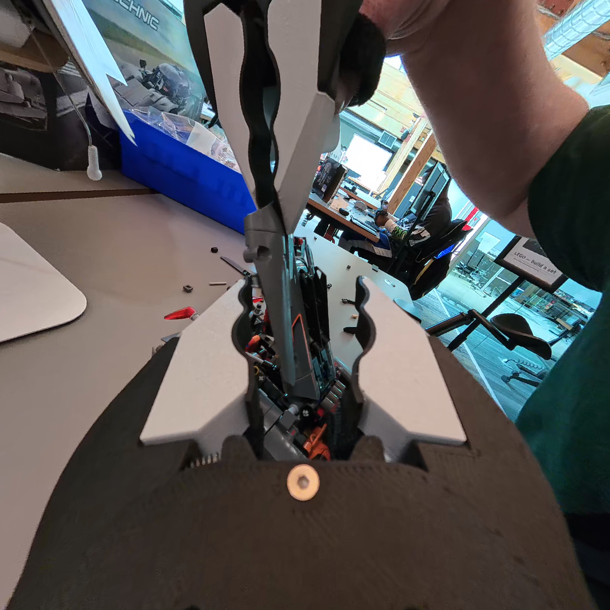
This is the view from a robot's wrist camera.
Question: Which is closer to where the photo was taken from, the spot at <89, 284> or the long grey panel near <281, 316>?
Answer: the long grey panel near <281, 316>

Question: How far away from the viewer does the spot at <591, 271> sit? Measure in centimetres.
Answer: 22.8 cm

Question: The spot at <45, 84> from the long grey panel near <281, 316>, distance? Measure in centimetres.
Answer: 46.1 cm

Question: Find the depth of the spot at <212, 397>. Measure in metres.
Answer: 0.069 m

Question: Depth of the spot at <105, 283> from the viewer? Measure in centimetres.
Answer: 25.2 cm

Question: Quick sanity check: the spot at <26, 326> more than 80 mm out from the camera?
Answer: yes

